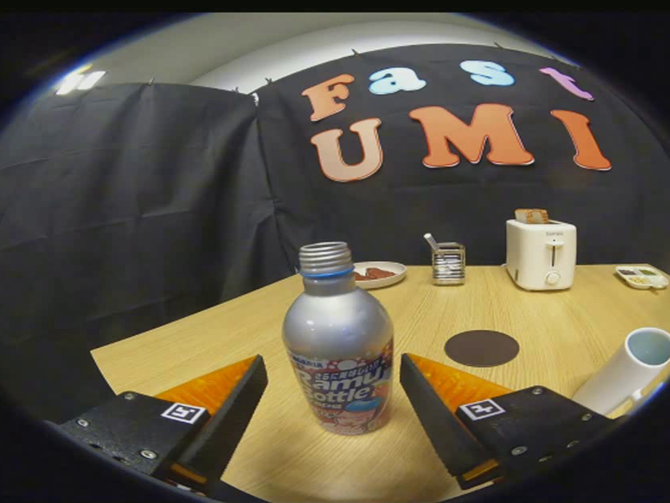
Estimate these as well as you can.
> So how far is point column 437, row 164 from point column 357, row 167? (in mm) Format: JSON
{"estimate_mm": 362}
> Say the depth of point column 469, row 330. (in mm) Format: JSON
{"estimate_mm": 349}
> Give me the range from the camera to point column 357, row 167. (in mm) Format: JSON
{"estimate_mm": 1091}
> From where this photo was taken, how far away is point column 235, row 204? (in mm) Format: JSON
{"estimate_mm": 1233}
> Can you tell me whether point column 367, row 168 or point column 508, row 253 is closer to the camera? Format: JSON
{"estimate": "point column 508, row 253"}
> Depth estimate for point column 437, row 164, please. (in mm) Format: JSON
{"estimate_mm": 862}
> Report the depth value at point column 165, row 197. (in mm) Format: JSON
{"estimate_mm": 929}
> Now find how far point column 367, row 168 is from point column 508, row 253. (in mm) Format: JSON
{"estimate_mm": 701}
